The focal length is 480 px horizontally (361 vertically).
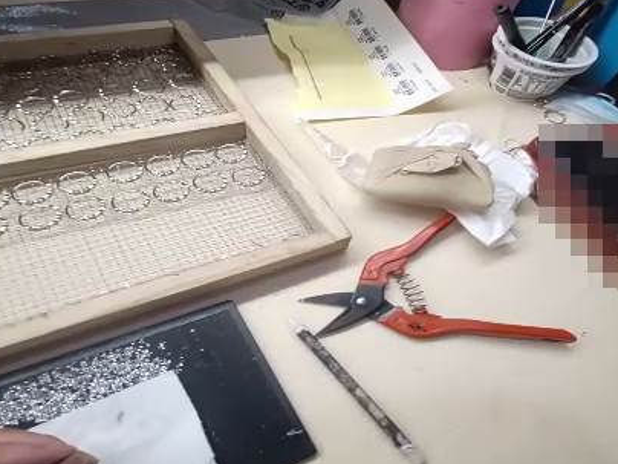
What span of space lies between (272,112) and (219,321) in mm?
212

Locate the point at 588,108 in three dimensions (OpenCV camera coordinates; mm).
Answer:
(251, -146, 400)

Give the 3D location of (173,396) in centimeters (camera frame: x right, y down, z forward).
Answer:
(-6.3, 10.4, 24.7)

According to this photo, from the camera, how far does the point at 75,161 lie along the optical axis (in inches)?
12.04

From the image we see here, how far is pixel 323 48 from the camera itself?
0.426 m

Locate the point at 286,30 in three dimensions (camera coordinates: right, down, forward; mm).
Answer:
(-20, -241, 430)

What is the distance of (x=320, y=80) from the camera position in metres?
0.398

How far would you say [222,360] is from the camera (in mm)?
260

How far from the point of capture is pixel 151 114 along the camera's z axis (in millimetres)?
350

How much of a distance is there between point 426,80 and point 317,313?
27.0 cm

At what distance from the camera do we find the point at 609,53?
15.27 inches

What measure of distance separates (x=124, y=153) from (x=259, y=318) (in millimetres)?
159

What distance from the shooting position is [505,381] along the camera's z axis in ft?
0.886

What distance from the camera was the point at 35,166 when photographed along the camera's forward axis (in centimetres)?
30.0

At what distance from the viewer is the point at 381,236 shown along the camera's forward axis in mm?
313
